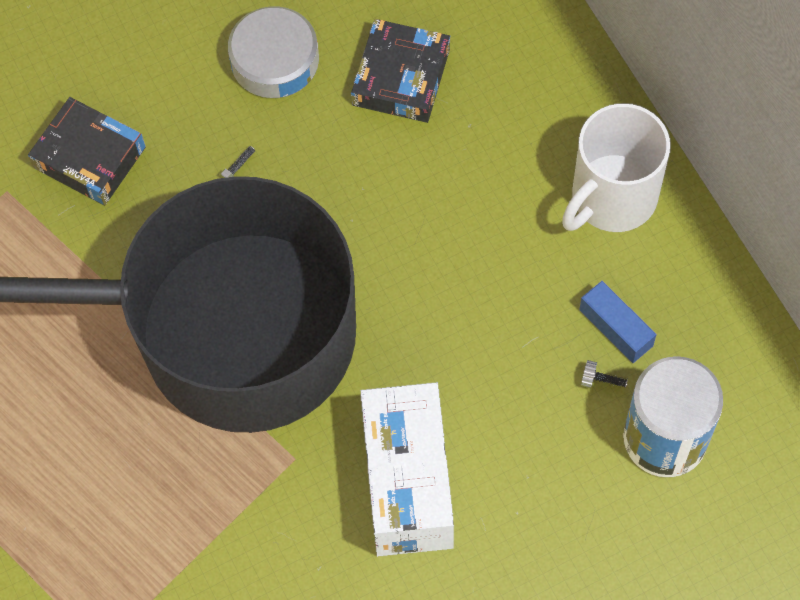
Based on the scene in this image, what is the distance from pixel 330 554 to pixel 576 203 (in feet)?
1.233

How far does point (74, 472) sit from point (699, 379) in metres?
0.552

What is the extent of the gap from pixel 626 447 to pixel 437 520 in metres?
0.197

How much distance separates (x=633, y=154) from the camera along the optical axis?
1810mm

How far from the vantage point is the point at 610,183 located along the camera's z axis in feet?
5.603

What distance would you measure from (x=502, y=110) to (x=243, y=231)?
0.901 ft

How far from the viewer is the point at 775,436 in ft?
5.630

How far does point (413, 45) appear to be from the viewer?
6.054 feet

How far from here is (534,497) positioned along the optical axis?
1.699m

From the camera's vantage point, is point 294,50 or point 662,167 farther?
point 294,50

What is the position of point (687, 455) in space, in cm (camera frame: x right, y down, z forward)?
(24.4, 13.2, 164.8)

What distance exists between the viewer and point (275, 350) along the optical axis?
175.2 cm

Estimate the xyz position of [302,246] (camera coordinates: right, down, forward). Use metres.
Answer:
(-0.090, -0.049, 1.789)

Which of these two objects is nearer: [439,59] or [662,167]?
[662,167]

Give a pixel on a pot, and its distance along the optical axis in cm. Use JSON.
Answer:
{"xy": [230, 302], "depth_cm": 177.1}

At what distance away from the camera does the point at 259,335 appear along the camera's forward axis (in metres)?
1.758

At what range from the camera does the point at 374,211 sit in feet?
5.934
